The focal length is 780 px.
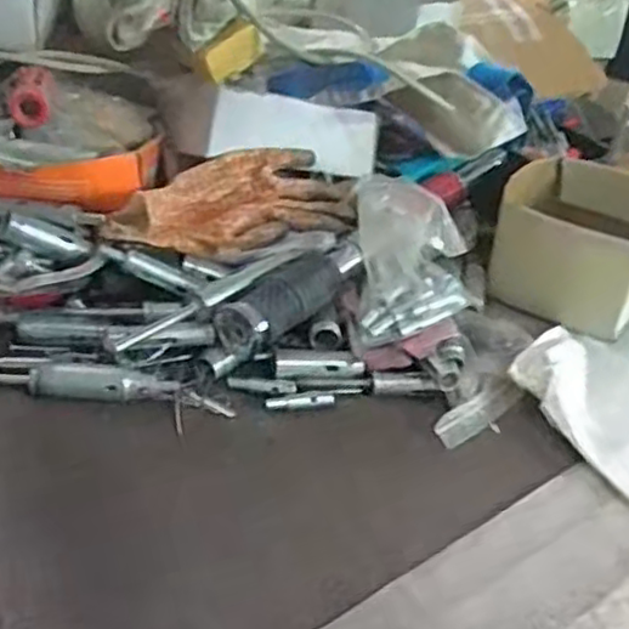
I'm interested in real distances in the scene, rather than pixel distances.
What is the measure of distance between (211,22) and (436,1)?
26.4cm

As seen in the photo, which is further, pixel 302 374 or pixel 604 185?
pixel 604 185

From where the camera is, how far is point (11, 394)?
0.529 metres

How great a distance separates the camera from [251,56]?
2.129 feet

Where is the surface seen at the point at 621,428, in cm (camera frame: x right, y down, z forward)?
(22.6, 8.3, 58.5)

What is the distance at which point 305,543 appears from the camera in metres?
0.476

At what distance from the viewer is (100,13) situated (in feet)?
2.254

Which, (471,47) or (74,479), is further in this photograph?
(471,47)

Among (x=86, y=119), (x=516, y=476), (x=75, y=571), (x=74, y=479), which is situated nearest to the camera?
(x=75, y=571)

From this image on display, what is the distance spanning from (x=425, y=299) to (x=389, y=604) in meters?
0.243

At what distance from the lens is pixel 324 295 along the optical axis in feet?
1.967

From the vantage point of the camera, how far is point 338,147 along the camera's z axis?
723 millimetres

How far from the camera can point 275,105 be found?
64.5 cm

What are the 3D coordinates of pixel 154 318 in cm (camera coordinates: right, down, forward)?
(-11.8, 0.3, 57.2)

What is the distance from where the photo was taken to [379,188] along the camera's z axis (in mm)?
647

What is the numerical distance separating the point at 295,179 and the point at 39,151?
0.690 feet

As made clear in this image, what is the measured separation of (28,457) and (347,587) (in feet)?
0.703

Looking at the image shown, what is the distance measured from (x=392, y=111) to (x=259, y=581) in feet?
1.445

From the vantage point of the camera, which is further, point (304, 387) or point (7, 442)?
point (304, 387)

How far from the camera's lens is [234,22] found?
2.080 ft

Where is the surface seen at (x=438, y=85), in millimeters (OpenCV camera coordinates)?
(110, -203, 685)

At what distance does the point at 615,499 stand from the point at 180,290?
0.343 meters

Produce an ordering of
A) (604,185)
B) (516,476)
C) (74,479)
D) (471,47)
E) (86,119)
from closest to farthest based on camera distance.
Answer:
1. (74,479)
2. (516,476)
3. (86,119)
4. (471,47)
5. (604,185)
